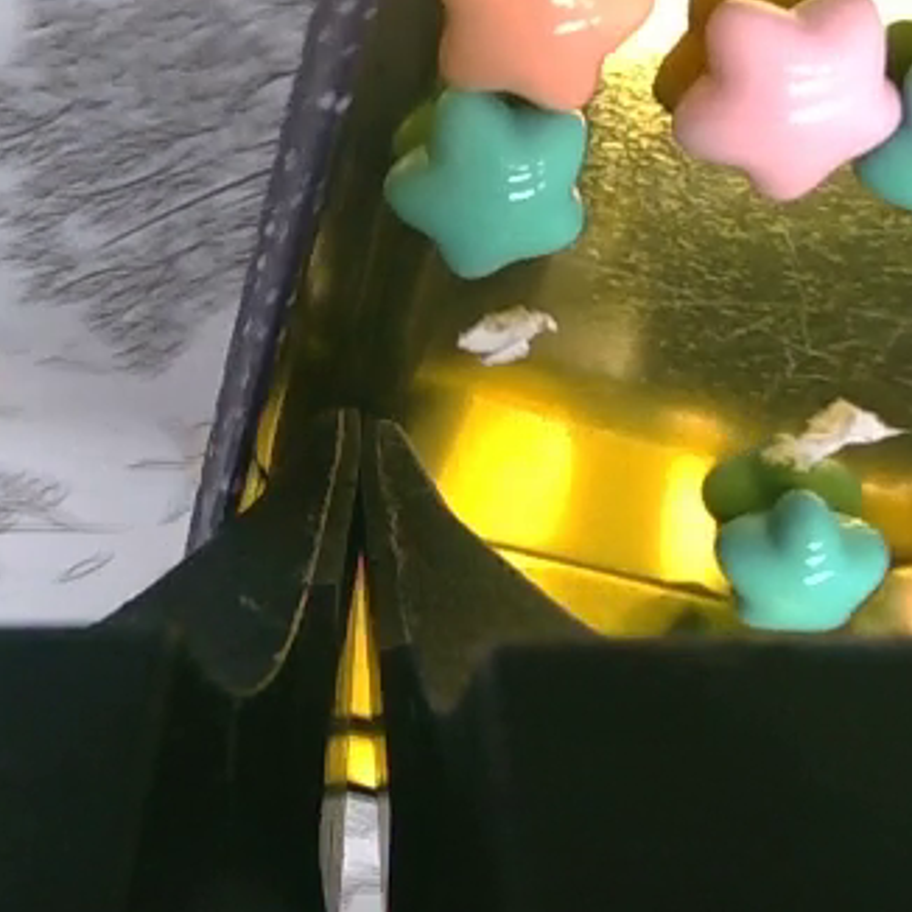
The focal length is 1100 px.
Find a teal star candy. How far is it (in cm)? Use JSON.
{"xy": [488, 188], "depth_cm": 12.5}
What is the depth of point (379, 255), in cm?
14.6
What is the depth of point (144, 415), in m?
0.17
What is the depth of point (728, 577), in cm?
15.9
